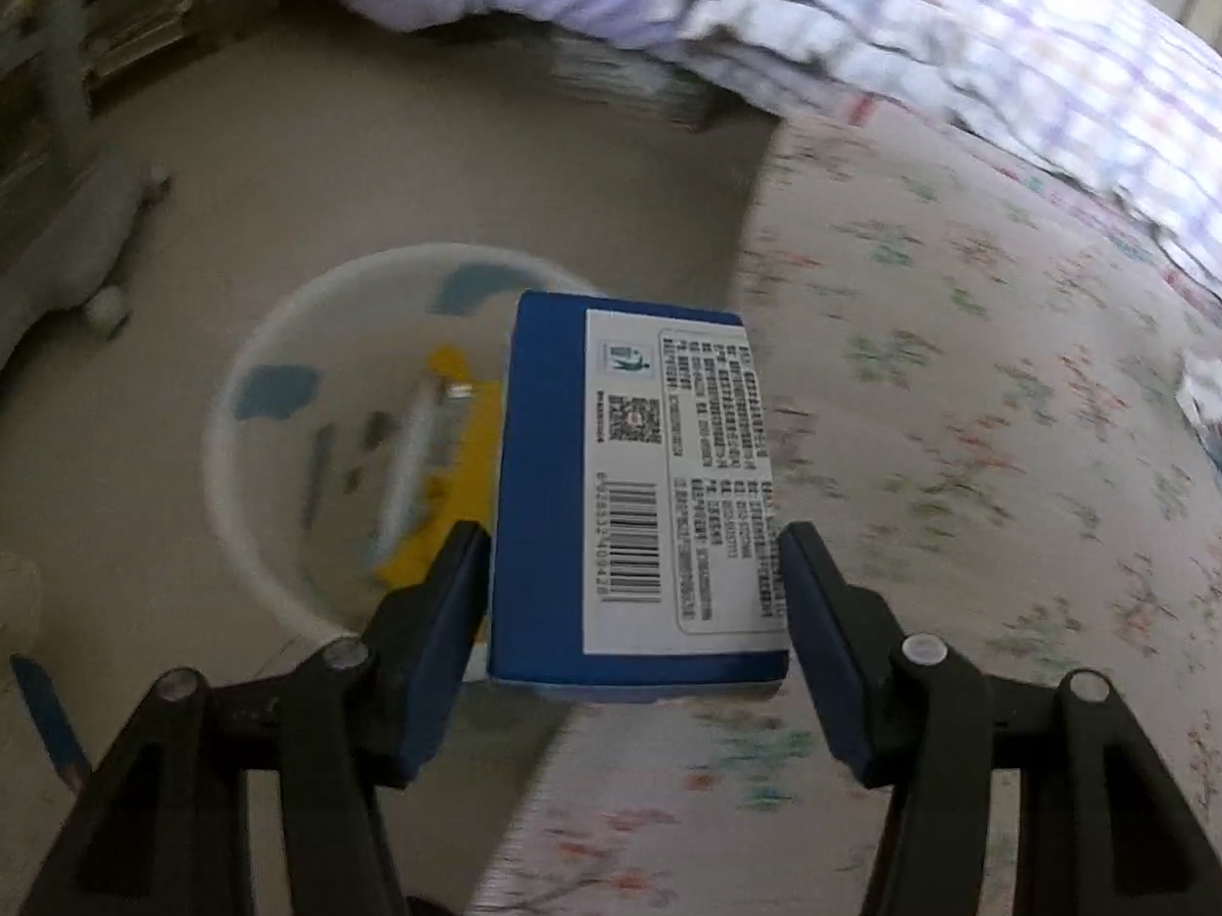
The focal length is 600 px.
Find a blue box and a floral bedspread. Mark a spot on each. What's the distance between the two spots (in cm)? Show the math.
Blue box: pixel (637, 580), depth ~ 10.8 cm
Floral bedspread: pixel (969, 341), depth ~ 26.8 cm
Offset in the image plane ~ 17.7 cm
Depth offset = 26.8 - 10.8 = 16.0 cm
Distance = sqrt(offset in the image plane**2 + depth offset**2) = sqrt(17.7**2 + 16.0**2) = 23.9 cm
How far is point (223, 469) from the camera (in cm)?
18.7
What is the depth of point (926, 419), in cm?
23.6
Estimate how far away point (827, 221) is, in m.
0.30
